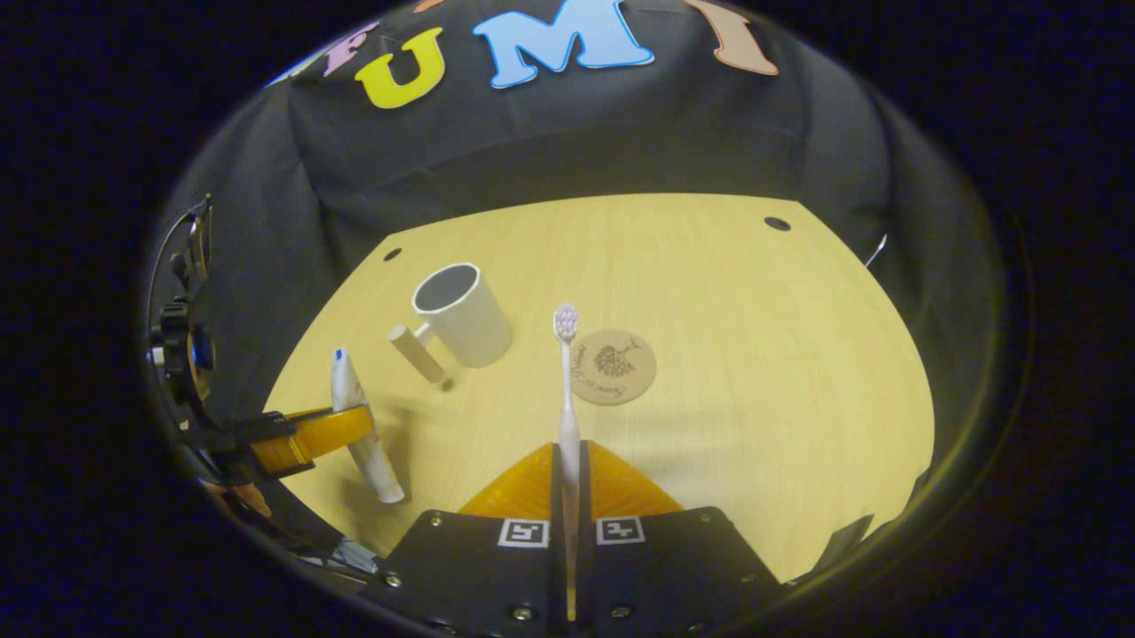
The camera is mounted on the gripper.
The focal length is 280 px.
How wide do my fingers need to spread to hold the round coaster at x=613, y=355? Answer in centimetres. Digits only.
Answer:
9.0
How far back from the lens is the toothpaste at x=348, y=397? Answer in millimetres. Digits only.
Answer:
179
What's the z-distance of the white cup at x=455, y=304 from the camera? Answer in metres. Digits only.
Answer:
0.239
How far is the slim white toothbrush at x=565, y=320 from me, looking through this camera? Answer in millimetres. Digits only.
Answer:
167
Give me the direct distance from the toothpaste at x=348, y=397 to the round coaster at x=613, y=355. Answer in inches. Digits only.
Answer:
10.4
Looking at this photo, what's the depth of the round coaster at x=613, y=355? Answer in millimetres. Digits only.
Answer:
302
